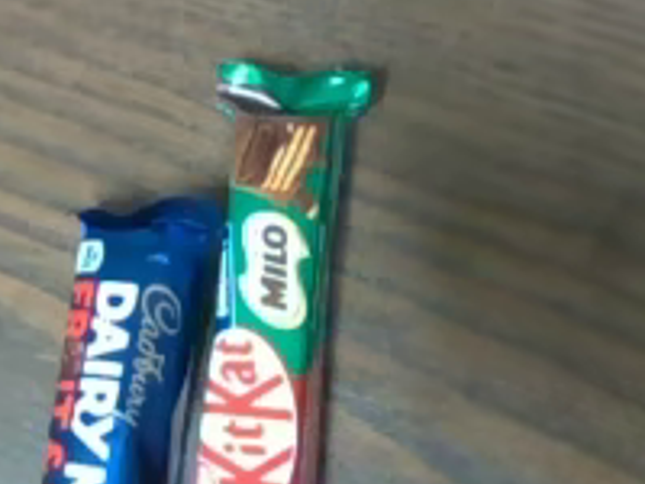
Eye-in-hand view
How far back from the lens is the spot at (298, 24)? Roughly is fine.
~29 centimetres.

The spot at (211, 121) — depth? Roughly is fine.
~28 centimetres.

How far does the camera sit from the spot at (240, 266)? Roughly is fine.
~25 centimetres.

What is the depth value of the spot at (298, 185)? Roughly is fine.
~25 centimetres.

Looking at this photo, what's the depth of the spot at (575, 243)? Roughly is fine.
~27 centimetres.

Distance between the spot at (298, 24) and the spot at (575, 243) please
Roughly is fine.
~9 centimetres.

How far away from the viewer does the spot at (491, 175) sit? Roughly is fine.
~27 centimetres.

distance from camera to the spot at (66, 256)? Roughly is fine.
~27 centimetres.

